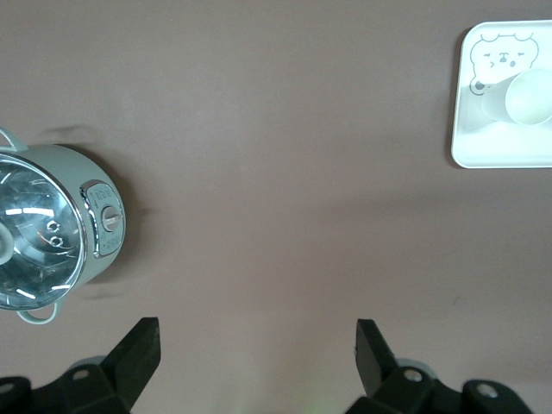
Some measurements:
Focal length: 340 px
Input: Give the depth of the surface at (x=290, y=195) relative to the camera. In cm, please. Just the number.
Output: 58.9
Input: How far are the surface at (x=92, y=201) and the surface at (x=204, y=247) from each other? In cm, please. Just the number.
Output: 20.4
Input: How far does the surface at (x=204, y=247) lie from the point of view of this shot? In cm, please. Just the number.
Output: 61.9
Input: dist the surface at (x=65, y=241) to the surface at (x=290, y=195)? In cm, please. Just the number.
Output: 38.1
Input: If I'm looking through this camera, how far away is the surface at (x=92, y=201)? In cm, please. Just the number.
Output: 49.8
